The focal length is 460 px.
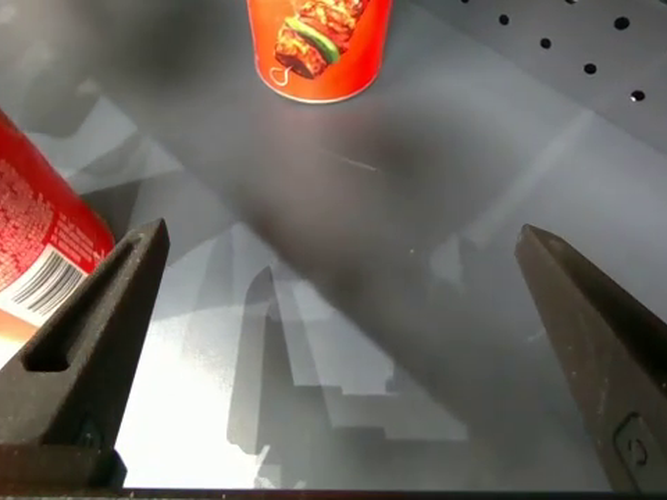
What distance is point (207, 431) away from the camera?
0.170m

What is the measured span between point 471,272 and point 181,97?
182 millimetres

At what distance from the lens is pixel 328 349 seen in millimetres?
188

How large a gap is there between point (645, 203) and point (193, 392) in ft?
0.767

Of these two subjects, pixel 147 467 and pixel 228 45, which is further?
pixel 228 45

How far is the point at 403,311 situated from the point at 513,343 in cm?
4.8

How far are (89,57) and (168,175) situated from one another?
0.361 feet

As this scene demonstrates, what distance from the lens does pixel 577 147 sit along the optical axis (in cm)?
24.5

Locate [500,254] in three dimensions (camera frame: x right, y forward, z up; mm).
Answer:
(78, 213, -2)

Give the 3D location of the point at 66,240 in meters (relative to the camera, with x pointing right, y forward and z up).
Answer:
(-0.097, 0.158, 0.003)

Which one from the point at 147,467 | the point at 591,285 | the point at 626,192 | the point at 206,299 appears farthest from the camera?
the point at 626,192

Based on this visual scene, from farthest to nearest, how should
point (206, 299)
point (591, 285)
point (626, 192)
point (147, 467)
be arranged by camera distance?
point (626, 192) > point (206, 299) > point (147, 467) > point (591, 285)

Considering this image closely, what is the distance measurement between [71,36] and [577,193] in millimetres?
310

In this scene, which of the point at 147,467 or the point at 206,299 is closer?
the point at 147,467

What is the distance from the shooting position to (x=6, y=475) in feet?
0.185

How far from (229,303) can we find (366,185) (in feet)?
0.292

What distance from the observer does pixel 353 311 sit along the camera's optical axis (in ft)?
0.644

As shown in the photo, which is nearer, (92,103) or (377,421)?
(377,421)

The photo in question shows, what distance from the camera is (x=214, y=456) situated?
16.6 centimetres

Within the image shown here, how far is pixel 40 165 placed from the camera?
5.82 inches

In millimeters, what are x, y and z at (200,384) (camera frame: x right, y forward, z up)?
(-53, 178, -54)

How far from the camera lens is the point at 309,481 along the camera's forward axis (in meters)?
0.165

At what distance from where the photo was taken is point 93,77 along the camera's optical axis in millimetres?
258
